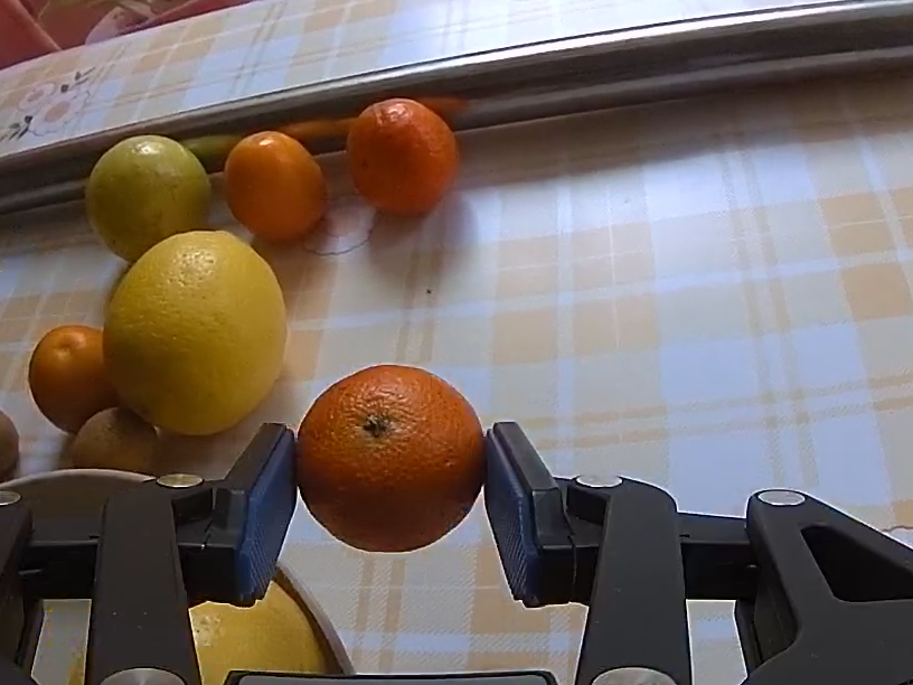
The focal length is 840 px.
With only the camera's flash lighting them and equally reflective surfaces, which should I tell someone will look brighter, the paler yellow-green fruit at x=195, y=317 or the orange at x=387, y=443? the orange
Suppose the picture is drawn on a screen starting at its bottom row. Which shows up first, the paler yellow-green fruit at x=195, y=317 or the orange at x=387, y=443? the orange
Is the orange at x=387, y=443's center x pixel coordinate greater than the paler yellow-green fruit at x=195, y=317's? yes
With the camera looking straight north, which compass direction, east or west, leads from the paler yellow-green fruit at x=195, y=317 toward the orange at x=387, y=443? east
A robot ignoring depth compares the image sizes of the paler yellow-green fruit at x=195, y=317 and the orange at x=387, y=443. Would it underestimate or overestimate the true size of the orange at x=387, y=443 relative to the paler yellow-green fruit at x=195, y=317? overestimate
